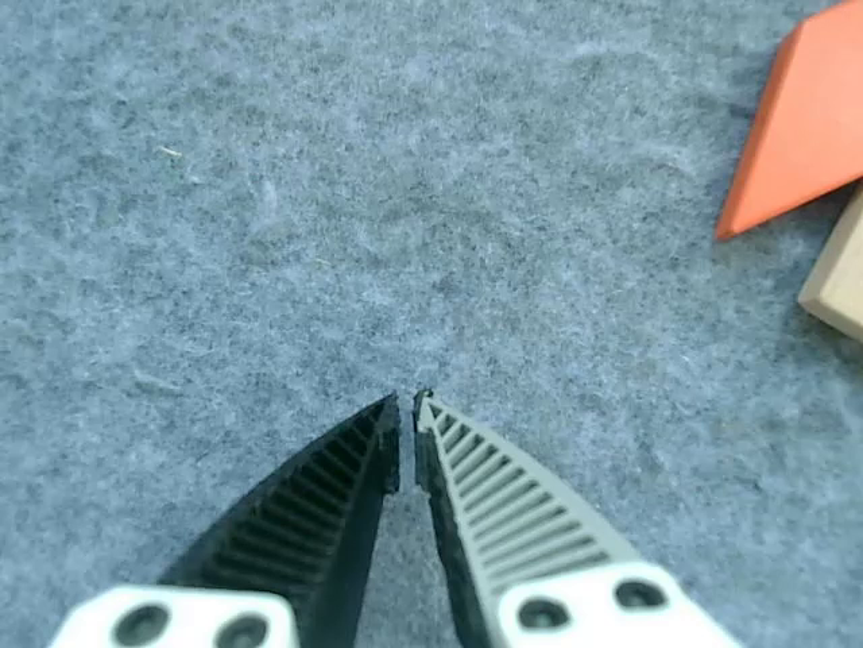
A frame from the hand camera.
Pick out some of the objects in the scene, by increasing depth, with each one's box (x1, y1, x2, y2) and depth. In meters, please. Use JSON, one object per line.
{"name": "beige wooden block", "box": [798, 184, 863, 342], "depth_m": 0.121}
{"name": "orange block", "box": [716, 0, 863, 238], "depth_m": 0.126}

